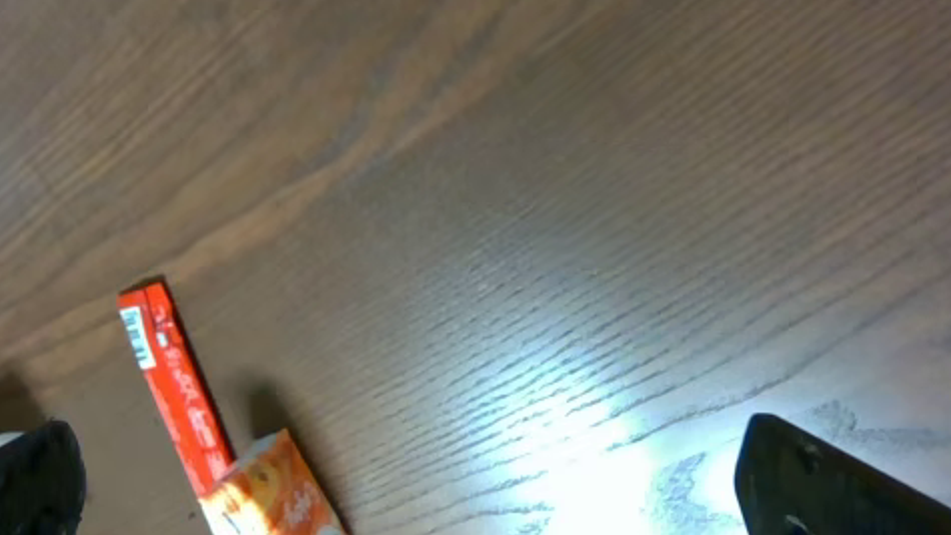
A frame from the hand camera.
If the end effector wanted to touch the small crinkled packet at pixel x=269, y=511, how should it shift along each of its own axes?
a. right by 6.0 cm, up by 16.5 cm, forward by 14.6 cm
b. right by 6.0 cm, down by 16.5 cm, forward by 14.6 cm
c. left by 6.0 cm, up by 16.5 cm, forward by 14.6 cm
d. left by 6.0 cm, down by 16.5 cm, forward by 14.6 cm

d.

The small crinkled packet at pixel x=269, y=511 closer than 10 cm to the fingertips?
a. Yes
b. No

b.

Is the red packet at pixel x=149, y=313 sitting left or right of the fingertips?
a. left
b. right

a.

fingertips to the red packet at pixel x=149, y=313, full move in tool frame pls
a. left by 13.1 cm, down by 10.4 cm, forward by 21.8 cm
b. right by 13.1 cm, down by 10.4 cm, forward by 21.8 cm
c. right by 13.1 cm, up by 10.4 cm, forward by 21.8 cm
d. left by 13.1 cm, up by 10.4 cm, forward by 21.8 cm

a.

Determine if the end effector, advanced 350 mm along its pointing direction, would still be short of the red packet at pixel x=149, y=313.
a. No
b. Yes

a.

